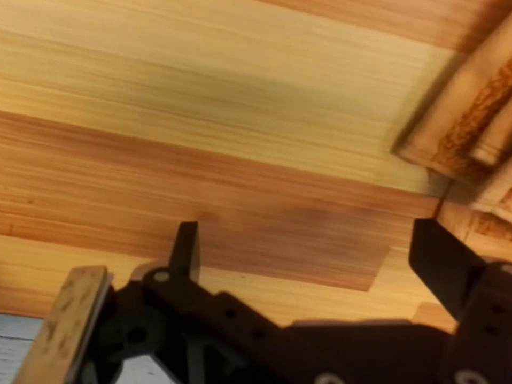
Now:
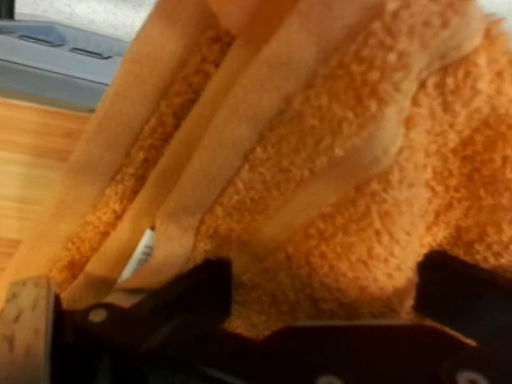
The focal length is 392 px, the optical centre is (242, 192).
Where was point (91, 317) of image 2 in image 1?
on the gripper
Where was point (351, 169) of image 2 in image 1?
out of view
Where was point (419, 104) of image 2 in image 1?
out of view
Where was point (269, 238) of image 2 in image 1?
out of view
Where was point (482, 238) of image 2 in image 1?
out of view
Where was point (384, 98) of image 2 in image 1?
out of view
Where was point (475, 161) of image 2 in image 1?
out of view
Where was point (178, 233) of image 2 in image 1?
out of view
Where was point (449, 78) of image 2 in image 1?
out of view
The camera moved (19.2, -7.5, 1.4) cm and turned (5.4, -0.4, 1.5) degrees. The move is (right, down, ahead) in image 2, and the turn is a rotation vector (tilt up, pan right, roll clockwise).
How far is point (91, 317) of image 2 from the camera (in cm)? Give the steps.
Match in image 1: it moves with the camera, so can't triangulate
Estimated depth ≈ 9.5 cm
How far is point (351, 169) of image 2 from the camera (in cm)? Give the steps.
Match in image 1: out of view, so can't triangulate
Estimated depth ≈ 10.2 cm
